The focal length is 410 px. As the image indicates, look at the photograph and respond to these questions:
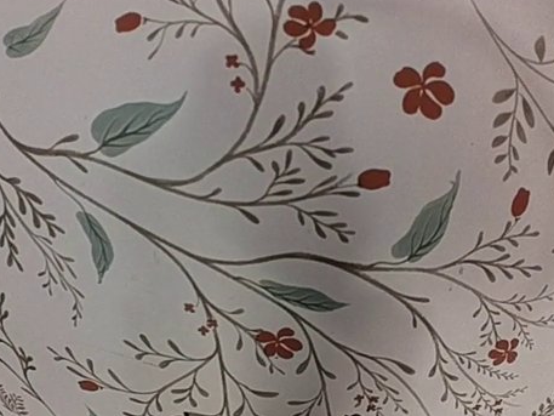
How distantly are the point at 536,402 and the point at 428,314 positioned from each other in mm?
85

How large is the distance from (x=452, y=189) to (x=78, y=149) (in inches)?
4.52

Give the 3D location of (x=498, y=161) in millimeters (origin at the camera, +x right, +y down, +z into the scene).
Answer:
(66, -14, 112)

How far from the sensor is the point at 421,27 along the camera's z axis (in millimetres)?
100

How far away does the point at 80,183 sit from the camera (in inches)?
4.83

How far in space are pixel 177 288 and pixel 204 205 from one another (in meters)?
0.032

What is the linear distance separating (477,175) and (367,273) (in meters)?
0.046

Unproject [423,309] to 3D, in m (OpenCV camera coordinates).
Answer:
(0.050, 0.034, 0.132)

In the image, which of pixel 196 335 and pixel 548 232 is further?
pixel 196 335

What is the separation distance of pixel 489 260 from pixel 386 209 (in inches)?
1.62

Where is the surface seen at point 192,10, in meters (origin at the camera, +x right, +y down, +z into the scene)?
(-0.022, -0.053, 0.102)

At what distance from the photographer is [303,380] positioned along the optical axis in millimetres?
147

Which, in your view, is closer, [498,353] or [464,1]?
[464,1]

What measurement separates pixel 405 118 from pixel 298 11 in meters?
0.041

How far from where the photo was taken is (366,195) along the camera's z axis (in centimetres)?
11.8

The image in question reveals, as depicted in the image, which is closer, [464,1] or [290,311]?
[464,1]

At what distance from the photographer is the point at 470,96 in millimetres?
105

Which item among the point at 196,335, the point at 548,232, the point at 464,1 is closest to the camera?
the point at 464,1

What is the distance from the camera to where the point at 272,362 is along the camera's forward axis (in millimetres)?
145

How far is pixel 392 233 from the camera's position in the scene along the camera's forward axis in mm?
122

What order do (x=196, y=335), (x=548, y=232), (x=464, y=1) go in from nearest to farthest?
(x=464, y=1), (x=548, y=232), (x=196, y=335)

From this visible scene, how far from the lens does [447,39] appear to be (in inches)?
3.94

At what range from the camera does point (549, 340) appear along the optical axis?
135 millimetres
